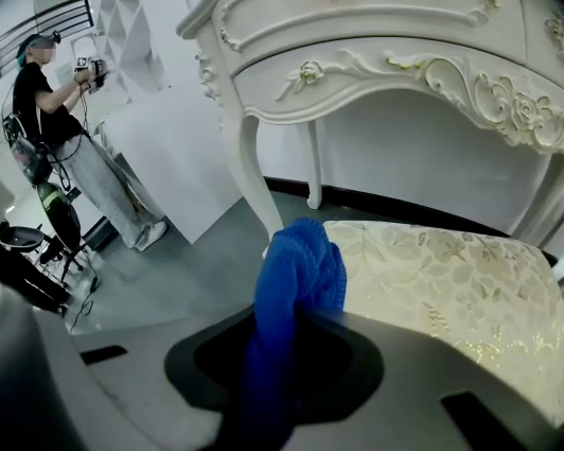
From the viewpoint of this photo, the blue cloth at (295, 277) is 9.6 cm away.
From the viewpoint of this photo, the surface at (175, 294) is 67.6 cm away.
From the viewpoint of this photo, the surface at (355, 282) is 11.6 cm away.
From the viewpoint of this photo, the surface at (236, 186) is 102.4 cm away.
From the viewpoint of this photo, the surface at (278, 257) is 9.9 cm away.
From the viewpoint of this photo, the surface at (375, 239) is 14.0 cm away.
The distance from the camera to the surface at (298, 125) is 52.9 cm.
From the lens, the surface at (239, 131) is about 28.0 cm away.
